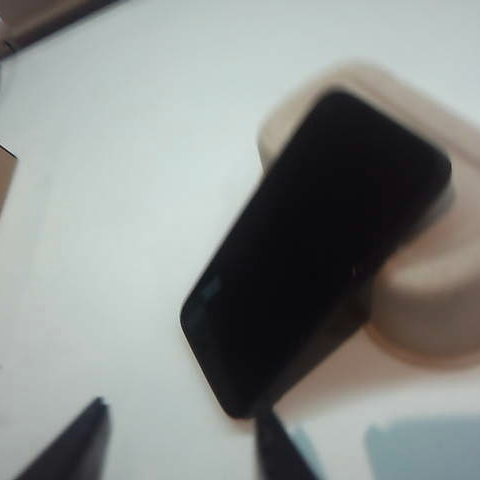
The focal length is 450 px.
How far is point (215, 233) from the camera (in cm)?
31.8
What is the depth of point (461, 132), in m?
0.212
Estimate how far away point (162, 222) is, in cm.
34.7
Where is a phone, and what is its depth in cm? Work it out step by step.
Position in the image: (275, 302)
Edge pixels: (218, 399), (396, 122)
Size in pixels = sqrt((396 - 218)**2 + (399 - 122)**2) = 329 px
Real size ~ 16.4 cm
Distance = focal length * real size / size in pixels = 450 * 16.4 / 329 = 22.4 cm
